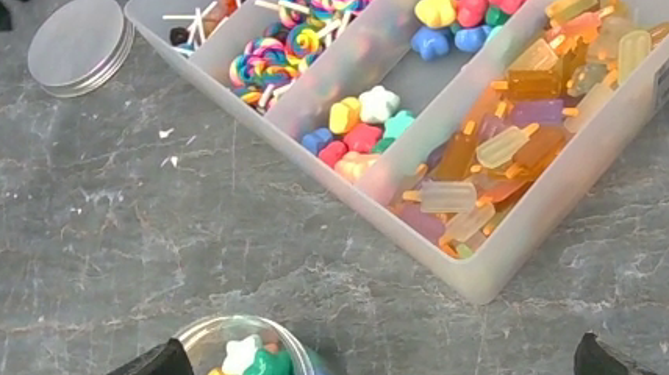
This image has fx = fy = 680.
Input: Tell me which way, left or right, the TCP should go for the grey round lid. Answer in a sentence.
Output: To grasp the grey round lid, the jaws have to slide left.
Input: Ignoring left-right and up-down, how far ahead of the fingers along the gripper's axis is the grey round lid? Answer in a sentence.
Output: The axial distance from the jaws to the grey round lid is 365 mm.
